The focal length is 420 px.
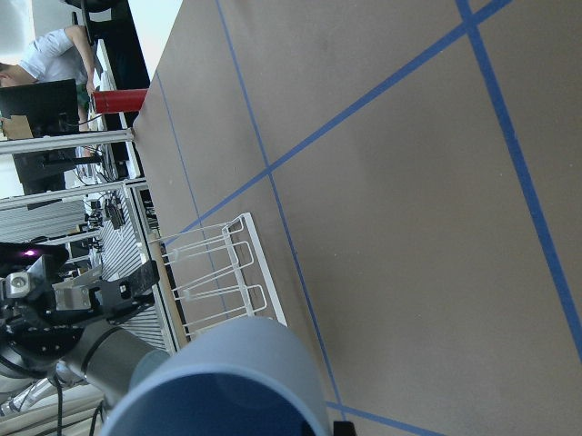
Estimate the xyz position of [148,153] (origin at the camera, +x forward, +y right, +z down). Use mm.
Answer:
(1297, -441, -196)

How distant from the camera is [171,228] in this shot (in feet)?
4.178

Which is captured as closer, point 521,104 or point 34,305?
point 521,104

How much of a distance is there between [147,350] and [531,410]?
423 mm

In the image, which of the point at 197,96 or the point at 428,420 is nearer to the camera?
the point at 428,420

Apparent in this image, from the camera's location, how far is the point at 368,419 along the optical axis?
60.3 centimetres

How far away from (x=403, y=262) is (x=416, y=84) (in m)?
0.194

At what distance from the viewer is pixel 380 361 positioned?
553 mm

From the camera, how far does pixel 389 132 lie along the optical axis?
452 mm

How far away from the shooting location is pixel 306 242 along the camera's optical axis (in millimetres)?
642

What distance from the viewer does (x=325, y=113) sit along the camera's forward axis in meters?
0.537

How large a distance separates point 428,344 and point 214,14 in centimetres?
63.3

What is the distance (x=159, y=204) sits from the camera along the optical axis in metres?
1.326

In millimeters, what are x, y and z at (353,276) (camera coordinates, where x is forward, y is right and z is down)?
(562, 83, 81)

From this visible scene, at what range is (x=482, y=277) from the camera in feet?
1.294

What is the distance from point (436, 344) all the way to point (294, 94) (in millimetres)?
371

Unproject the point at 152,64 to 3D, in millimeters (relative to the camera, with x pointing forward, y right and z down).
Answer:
(1280, -424, -466)

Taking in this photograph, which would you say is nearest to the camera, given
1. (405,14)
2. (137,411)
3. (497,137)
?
(137,411)

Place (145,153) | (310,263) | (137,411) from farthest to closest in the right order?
(145,153) → (310,263) → (137,411)

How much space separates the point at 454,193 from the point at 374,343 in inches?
9.83

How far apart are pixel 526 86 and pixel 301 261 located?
0.418 meters

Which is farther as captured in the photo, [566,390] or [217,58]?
[217,58]

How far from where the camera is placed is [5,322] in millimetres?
371
